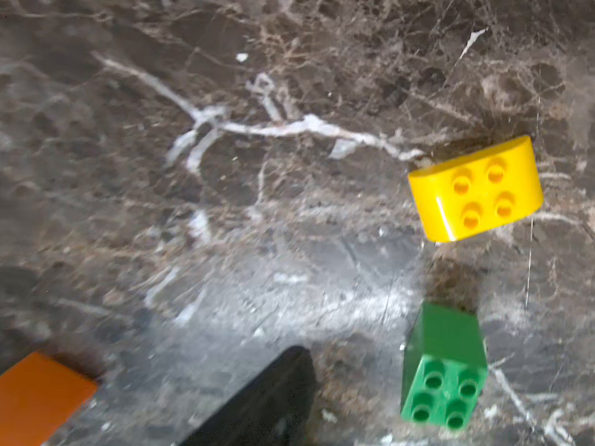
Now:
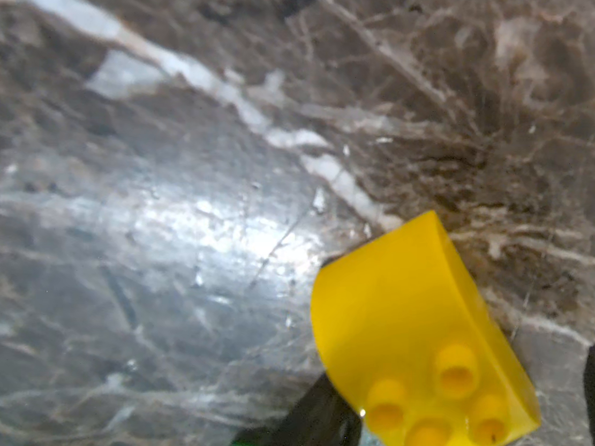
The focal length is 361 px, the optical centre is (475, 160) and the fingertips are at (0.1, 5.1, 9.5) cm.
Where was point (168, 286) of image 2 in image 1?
[368, 239]
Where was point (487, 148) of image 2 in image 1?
[491, 134]
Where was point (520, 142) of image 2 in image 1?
[505, 127]
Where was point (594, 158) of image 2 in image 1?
[542, 124]
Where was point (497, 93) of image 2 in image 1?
[489, 109]
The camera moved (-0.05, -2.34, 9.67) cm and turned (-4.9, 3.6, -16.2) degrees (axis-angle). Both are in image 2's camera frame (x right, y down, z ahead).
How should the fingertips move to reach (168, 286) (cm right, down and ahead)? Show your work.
In image 1: (368, 239)
Lens distortion: small
With the camera's turn undone = (368, 239) rotated by (4.9, -3.6, 16.2) degrees = (331, 173)
Shift in x = 331 - 168 = 163 px
Pixels from centre = 331 - 475 = -144 px
Depth = (focal length * move right - pixels from centre * move ahead) / shift = (361 * (-0.05) - (-144) * 9.67) / 163 = (-18.05 - (-1392.48)) / 163 = 1374.43 / 163 = 8.4 cm
Right of the camera = (x - centre x) * depth / focal length = (168 - 475) * 8.4 / 361 = -7.1 cm
Down from the camera = (y - centre y) * depth / focal length = (286 - 160) * 8.4 / 361 = 2.9 cm
Offset = (right, down, depth) - fingertips = (-7.1, 2.9, 8.4) - (0.1, 5.1, 9.5) = (-7.2, -2.2, -1.1) cm
Between the fingers? no
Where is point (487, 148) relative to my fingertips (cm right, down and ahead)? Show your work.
In image 1: (491, 134)
Lens distortion: small
With the camera's turn undone = (491, 134) rotated by (4.9, -3.6, 16.2) degrees = (480, 106)
Shift in y = 106 - 148 = -42 px
Pixels from centre = 106 - 160 = -54 px
Depth = (focal length * move down - pixels from centre * move ahead) / shift = (361 * (-2.34) - (-54) * 9.67) / (-42) = (-844.74 - (-522.18)) / (-42) = -322.56 / (-42) = 7.7 cm
Right of the camera = (x - centre x) * depth / focal length = (487 - 475) * 7.7 / 361 = 0.3 cm
Down from the camera = (y - centre y) * depth / focal length = (148 - 160) * 7.7 / 361 = -0.3 cm
Offset = (right, down, depth) - fingertips = (0.3, -0.3, 7.7) - (0.1, 5.1, 9.5) = (0.2, -5.4, -1.8) cm
Between the fingers? no
